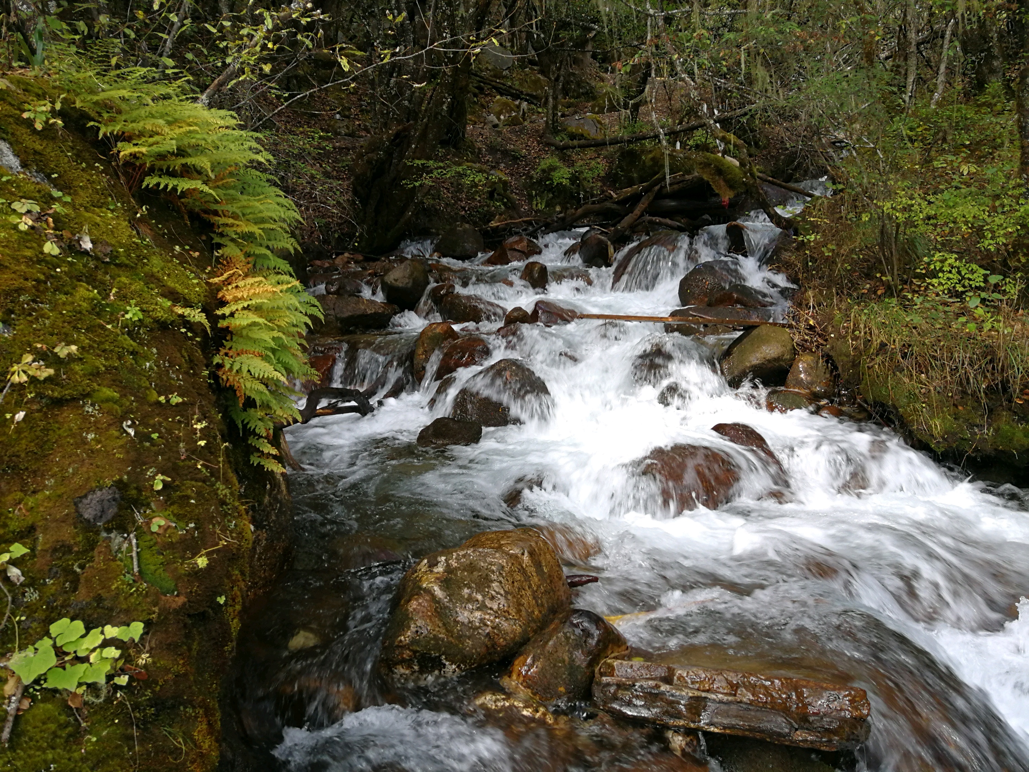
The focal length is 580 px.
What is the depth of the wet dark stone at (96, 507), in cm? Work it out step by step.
Opposite edges: (73, 501), (119, 501)
Physical size ~ 18.4 cm
Apparent size = 119 - 73 = 46 px
Depth = focal length * physical size / apparent size = 580 * 18.4 / 46 = 232.0 cm
